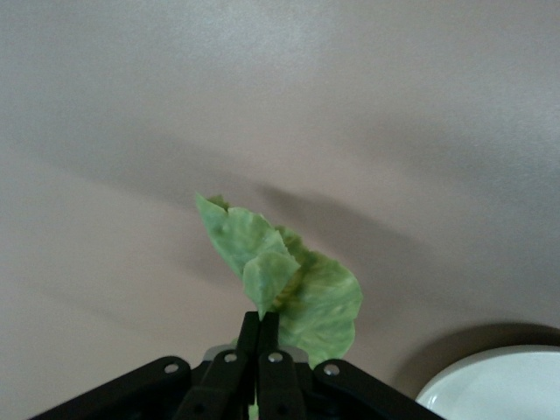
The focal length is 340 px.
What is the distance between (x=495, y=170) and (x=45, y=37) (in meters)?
0.347

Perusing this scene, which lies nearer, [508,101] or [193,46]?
[508,101]

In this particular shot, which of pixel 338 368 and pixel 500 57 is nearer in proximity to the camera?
pixel 338 368

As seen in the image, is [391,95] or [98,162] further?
[98,162]

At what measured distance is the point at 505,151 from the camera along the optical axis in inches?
8.95

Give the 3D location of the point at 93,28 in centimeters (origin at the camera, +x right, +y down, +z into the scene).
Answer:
(-14.0, -13.7, 24.9)

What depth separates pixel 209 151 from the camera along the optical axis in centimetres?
26.7

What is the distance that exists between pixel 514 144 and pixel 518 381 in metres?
0.198

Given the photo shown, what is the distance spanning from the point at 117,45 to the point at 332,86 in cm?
16.2

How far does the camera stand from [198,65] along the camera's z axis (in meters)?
0.244

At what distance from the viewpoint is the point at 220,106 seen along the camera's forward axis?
9.93 inches

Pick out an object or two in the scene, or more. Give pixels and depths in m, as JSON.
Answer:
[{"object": "lettuce", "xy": [289, 276], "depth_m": 0.161}]

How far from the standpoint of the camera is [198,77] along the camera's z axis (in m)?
0.248

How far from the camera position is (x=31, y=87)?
27.5 centimetres

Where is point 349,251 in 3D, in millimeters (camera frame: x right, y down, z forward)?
(54, 31, 275)

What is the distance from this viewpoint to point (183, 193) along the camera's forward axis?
11.21 inches

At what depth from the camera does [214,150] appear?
0.266 metres

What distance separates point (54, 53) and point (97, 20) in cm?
4.8
